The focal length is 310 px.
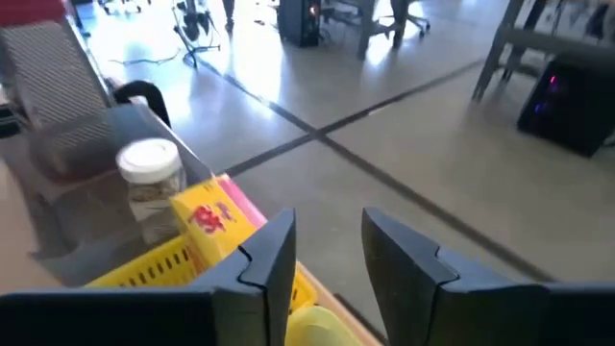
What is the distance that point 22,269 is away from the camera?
288 millimetres

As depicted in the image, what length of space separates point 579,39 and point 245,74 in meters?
2.355

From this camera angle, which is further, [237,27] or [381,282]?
[237,27]

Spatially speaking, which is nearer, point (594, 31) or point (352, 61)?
point (594, 31)

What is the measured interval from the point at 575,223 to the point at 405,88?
1.549 m

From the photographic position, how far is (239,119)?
2.173 m

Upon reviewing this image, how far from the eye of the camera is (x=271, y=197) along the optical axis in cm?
158.1

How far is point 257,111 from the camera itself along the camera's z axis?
7.424ft

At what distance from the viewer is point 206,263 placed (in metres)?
0.167

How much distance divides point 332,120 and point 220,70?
128.5 cm

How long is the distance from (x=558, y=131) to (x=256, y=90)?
2140 millimetres

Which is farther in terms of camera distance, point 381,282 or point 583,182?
point 583,182

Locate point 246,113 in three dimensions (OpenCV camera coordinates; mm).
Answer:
(-423, -405, 2235)

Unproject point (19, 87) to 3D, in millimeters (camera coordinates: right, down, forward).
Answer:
(-296, -85, 320)

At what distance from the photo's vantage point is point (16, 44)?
30.3 cm

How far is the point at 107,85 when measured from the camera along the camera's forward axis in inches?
16.31

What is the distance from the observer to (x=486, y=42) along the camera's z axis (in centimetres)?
361.4
